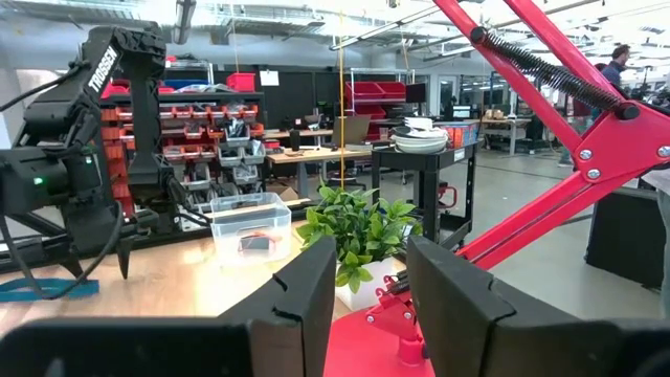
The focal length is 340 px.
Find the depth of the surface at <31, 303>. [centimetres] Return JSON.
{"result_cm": 46.8}
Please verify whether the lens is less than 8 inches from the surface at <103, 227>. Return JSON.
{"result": false}
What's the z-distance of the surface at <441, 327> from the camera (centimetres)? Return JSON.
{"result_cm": 7.9}
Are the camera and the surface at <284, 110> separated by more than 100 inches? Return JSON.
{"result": true}
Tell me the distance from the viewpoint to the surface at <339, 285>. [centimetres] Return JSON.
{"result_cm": 36.4}
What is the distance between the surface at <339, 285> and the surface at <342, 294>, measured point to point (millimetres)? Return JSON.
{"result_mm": 92}
